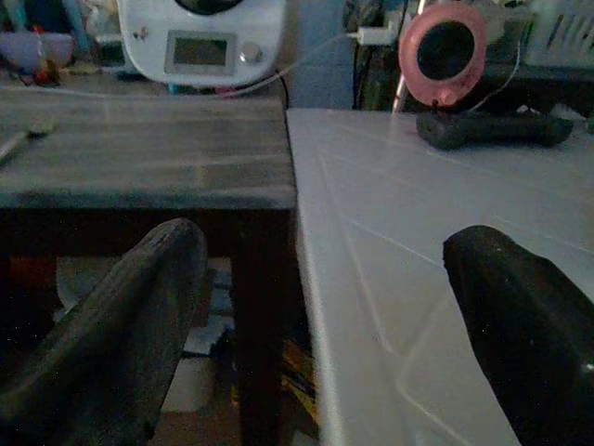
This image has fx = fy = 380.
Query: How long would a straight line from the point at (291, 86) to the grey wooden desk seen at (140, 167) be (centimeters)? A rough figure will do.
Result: 51 centimeters
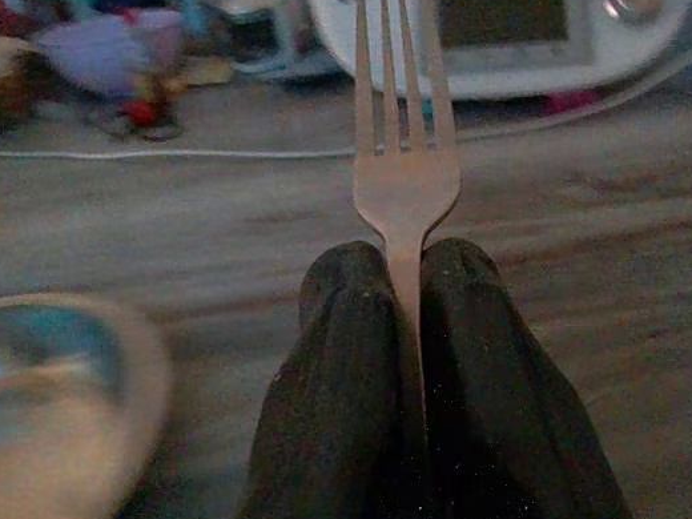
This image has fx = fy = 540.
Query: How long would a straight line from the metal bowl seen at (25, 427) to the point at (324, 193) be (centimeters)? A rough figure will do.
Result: 18 centimeters
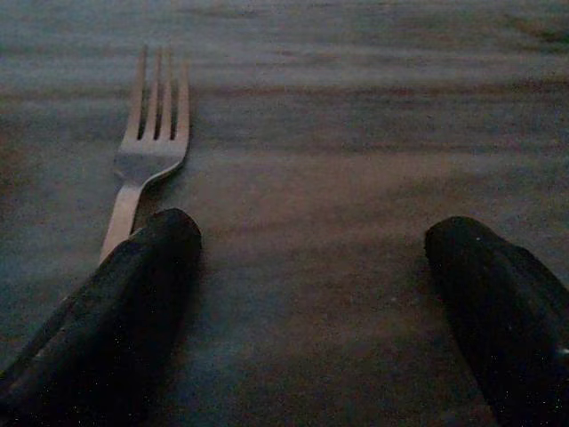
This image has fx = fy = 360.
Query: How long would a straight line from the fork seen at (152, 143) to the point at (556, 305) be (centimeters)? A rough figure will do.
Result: 12 centimeters
